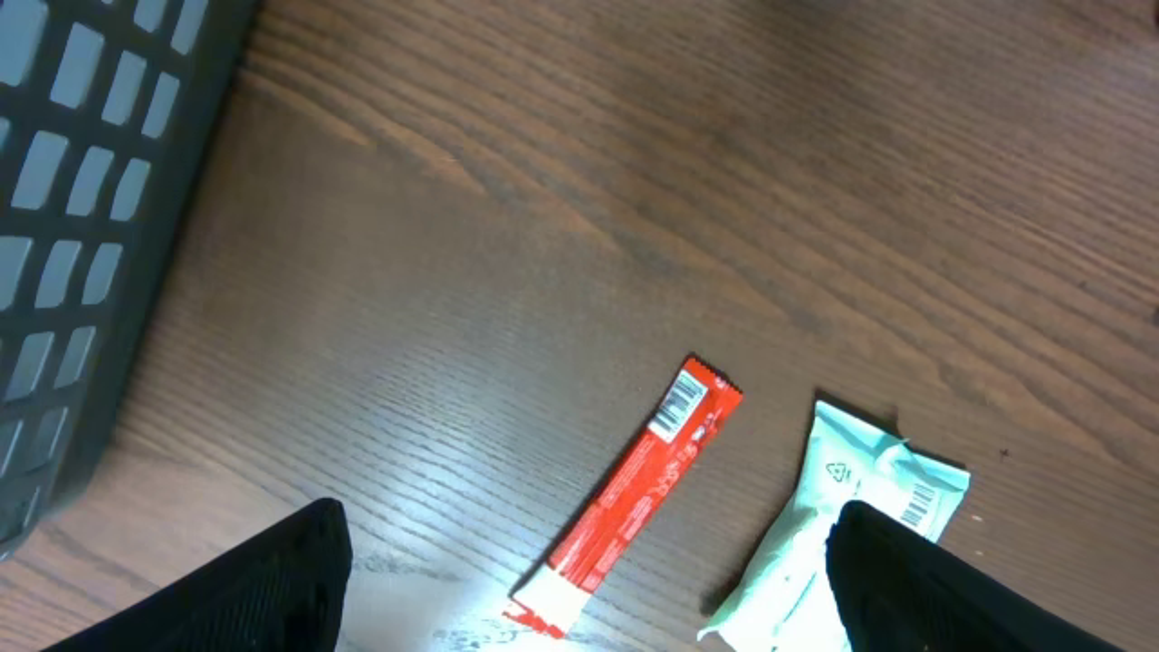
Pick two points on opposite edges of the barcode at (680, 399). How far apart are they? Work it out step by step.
Real size: about 3.1 cm
Opposite edges: (657, 433), (695, 379)
Size in pixels = sqrt((695 - 657)^2 + (433 - 379)^2) = 66 px
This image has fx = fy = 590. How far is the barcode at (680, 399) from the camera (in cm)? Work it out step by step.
Depth = focal length * real size / size in pixels = 590 * 3.1 / 66 = 27.7 cm
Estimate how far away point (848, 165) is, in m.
0.287
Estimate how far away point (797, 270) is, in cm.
28.9
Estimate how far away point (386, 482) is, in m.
0.294
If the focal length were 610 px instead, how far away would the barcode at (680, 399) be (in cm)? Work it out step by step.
Depth = focal length * real size / size in pixels = 610 * 3.1 / 66 = 28.7 cm
